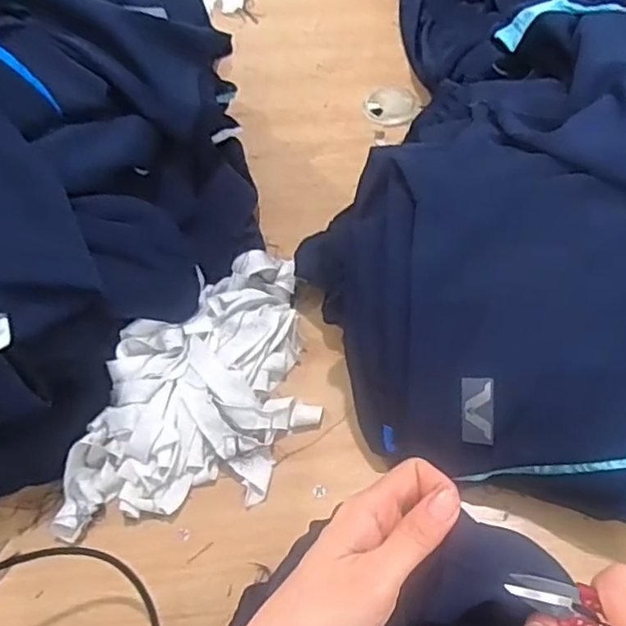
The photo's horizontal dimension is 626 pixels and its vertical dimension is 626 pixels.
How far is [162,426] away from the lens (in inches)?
21.48

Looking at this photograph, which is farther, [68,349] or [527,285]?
[68,349]

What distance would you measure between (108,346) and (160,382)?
0.168 feet

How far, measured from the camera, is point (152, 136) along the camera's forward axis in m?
0.608

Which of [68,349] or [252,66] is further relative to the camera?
[252,66]

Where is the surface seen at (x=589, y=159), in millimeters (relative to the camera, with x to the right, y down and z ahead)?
(211, -115, 446)

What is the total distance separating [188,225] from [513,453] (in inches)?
14.52

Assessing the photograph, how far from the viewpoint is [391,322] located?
47.5 cm

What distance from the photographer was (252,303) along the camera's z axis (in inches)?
23.71

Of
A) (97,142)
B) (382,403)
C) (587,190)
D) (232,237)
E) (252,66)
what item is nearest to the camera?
(587,190)

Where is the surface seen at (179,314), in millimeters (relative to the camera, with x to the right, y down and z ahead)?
(-111, 8, 591)

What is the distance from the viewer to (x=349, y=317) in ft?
1.628

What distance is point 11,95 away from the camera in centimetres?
50.7

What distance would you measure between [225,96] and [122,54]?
119mm

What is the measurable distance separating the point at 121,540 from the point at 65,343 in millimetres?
167

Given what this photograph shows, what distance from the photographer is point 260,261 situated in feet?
2.080

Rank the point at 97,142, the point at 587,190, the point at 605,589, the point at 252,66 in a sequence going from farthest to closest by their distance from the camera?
the point at 252,66 → the point at 97,142 → the point at 587,190 → the point at 605,589

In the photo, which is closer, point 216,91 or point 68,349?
point 68,349

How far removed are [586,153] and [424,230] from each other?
0.136 m

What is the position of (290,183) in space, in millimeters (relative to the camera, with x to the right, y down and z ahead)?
(-14, -139, 733)

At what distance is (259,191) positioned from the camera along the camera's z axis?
722 millimetres

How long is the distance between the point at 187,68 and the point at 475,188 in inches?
11.83

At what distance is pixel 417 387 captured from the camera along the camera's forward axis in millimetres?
480
